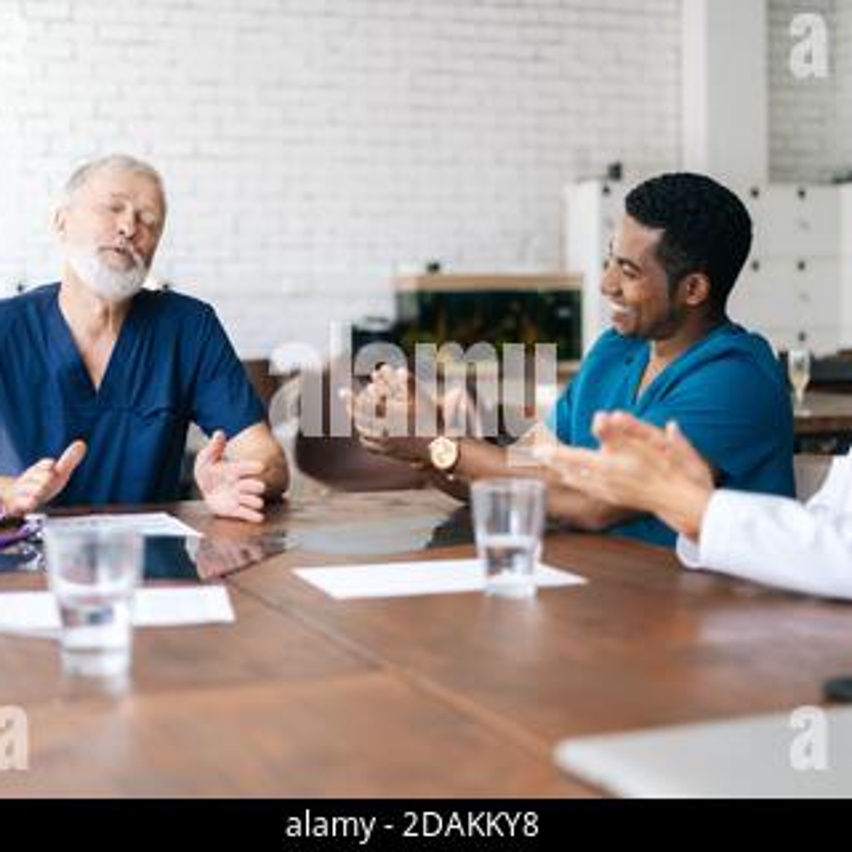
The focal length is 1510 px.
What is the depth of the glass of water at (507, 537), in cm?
168.1
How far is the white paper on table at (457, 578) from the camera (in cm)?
178.9
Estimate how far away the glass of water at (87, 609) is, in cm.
134.7
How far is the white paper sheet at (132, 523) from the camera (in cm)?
231.0
